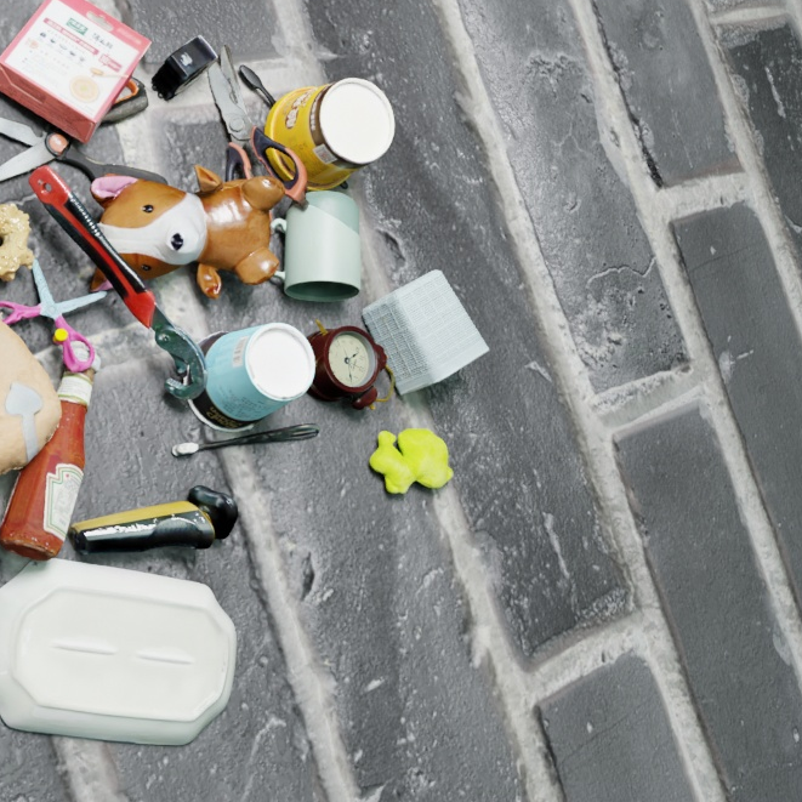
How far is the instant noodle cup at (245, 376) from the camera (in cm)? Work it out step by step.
Edges: (205, 376), (314, 376)
Actual span ~ 11.1 cm
Span in pixels = 314 - 205 = 109 px
Focal length ~ 1110 px
Distance = focal length * actual span / span in pixels = 1110 * 11.1 / 109 = 113.0 cm
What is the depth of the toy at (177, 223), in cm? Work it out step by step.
Edges: (93, 196), (284, 196)
Actual span ~ 19.5 cm
Span in pixels = 284 - 93 = 191 px
Distance = focal length * actual span / span in pixels = 1110 * 19.5 / 191 = 113.3 cm
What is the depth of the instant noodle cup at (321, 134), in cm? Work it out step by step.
Edges: (291, 151), (383, 90)
Actual span ~ 12.2 cm
Span in pixels = sqrt((383 - 291)**2 + (151 - 90)**2) = 110 px
Distance = focal length * actual span / span in pixels = 1110 * 12.2 / 110 = 123.1 cm
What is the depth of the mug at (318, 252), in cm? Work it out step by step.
Edges: (318, 191), (318, 302)
Actual span ~ 12.3 cm
Span in pixels = 302 - 191 = 111 px
Distance = focal length * actual span / span in pixels = 1110 * 12.3 / 111 = 123.0 cm
